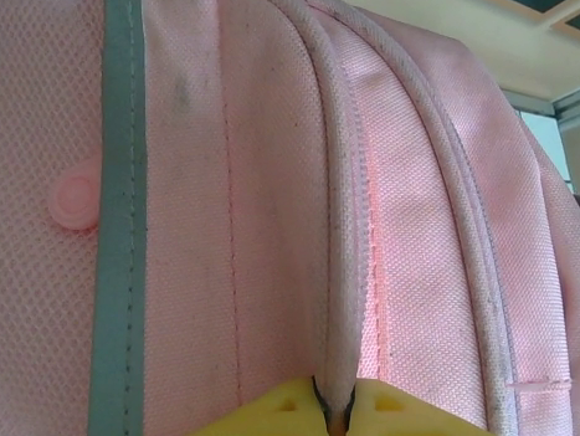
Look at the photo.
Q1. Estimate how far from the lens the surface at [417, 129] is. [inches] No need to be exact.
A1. 5 in

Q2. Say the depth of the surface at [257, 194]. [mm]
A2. 111 mm

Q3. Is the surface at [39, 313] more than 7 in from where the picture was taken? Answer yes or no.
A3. no

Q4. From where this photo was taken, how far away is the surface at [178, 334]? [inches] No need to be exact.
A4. 4 in

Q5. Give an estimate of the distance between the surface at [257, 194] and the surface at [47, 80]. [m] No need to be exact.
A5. 0.05 m

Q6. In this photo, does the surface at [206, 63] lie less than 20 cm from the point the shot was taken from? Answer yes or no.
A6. yes

